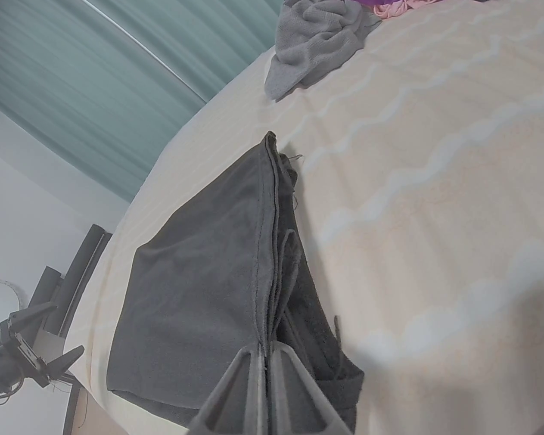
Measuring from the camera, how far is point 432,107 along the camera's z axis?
0.14 metres

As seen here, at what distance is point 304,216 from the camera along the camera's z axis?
16.5 centimetres

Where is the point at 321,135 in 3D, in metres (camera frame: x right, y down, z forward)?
(0.048, -0.080, 0.209)

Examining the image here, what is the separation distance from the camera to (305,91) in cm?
30.1

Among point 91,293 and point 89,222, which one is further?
point 89,222

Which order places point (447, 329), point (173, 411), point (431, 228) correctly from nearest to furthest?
point (447, 329), point (431, 228), point (173, 411)

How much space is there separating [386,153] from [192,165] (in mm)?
455

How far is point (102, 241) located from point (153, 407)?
8.288ft

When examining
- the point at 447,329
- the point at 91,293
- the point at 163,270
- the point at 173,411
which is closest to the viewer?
the point at 447,329

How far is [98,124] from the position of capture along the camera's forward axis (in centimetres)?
161.1

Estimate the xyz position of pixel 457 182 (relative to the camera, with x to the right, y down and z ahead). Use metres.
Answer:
(0.099, -0.020, 0.099)

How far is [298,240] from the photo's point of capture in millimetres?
139

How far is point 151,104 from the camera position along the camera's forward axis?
1532mm

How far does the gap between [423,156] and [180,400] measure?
22.7cm

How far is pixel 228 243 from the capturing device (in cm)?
17.4

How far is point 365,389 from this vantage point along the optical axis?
77mm

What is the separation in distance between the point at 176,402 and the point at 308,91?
376mm

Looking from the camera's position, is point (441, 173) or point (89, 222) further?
point (89, 222)

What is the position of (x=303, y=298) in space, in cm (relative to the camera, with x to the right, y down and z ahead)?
(1.6, 4.1, 10.9)

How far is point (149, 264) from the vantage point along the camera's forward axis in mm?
267

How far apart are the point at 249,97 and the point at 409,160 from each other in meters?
0.50

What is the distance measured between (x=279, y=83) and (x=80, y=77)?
2.03 metres

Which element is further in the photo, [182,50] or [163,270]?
[182,50]
